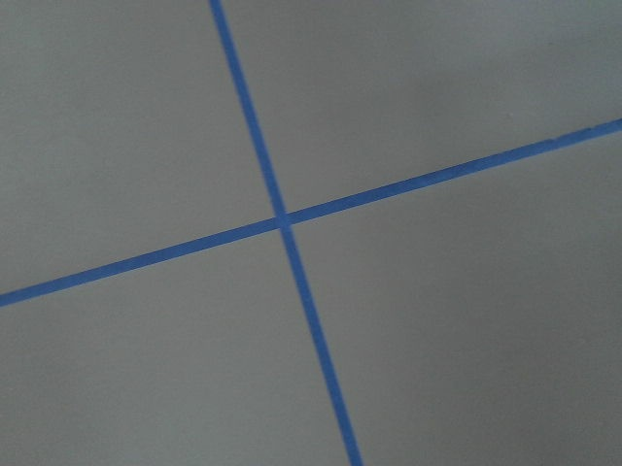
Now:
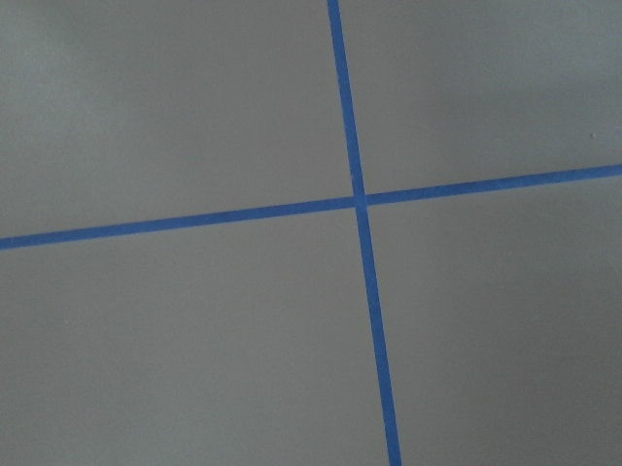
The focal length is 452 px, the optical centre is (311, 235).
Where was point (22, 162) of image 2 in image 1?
[4, 233]
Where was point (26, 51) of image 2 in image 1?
out of view
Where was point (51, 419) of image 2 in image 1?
out of view
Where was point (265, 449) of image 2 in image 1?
out of view
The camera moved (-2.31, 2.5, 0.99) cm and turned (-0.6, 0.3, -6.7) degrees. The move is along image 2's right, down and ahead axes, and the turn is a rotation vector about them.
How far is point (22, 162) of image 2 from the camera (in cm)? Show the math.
In image 1: (4, 233)
Lens distortion: small
With the camera's turn undone = (4, 233) rotated by (0.6, -0.3, 6.7) degrees = (3, 192)
Disparity in y = 192 - 162 = 30 px
Pixels from centre = 192 - 235 = -43 px
Depth = (focal length * move down - pixels from centre * move ahead) / disparity = (452 * 2.5 - (-43) * 0.99) / 30 = (1130 - (-42.57)) / 30 = 1172.57 / 30 = 39.1 cm
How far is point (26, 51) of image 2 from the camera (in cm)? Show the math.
In image 1: out of view, so can't triangulate
Estimated depth ≈ 39.7 cm
